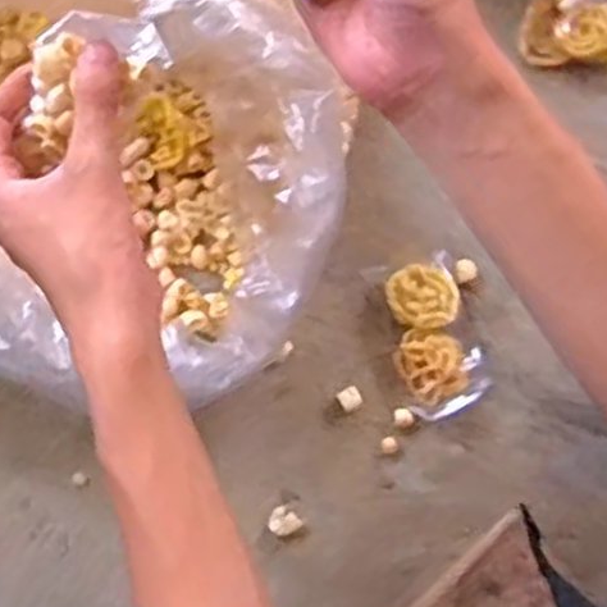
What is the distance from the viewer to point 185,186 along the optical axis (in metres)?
0.699

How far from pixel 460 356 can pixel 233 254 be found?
0.178 m

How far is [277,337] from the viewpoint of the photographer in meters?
0.632

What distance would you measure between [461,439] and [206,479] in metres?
0.325

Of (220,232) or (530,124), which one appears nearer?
(530,124)

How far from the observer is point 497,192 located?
41.3cm

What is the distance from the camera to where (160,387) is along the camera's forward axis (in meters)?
0.418

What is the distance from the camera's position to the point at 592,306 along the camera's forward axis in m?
0.422

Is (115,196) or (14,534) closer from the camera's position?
(115,196)

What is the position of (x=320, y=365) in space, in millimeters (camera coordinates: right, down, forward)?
(12, 44, 708)

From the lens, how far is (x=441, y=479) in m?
0.707

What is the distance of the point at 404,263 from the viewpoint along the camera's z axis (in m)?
0.712

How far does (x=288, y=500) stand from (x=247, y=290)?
163 mm

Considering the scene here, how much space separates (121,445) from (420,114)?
0.188m

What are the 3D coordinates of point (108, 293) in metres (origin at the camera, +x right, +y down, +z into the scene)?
(-0.083, -0.005, 0.408)

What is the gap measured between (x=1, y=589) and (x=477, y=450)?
13.55 inches

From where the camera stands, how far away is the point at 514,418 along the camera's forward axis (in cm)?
70.8

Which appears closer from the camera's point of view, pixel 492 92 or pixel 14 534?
pixel 492 92

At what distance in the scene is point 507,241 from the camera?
1.383 ft

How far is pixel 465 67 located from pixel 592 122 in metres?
0.380

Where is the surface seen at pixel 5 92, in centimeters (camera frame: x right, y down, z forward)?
(-14.3, -10.1, 45.0)
